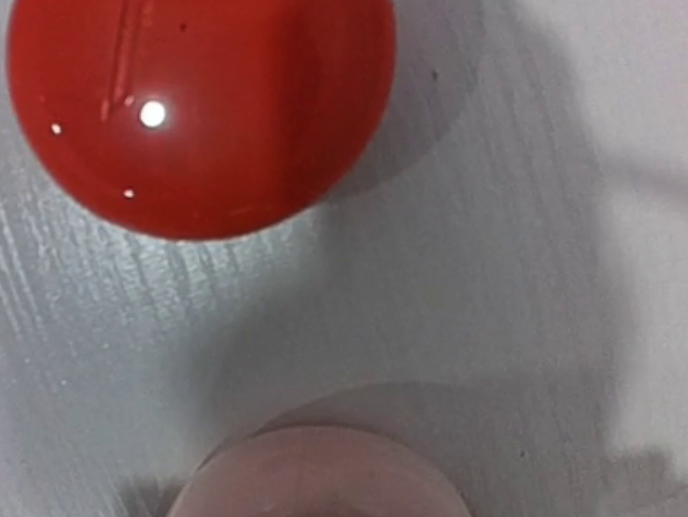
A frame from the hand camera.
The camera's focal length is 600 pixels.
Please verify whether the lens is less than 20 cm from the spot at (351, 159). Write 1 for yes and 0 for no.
1
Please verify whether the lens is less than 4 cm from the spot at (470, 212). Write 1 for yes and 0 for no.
0
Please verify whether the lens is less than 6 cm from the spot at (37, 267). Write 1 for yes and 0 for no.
0
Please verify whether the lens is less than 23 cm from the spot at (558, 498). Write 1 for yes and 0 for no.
1
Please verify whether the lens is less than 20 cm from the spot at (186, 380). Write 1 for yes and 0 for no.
1
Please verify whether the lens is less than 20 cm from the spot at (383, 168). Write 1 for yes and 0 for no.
1
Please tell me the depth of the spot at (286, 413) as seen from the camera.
approx. 9.3 cm
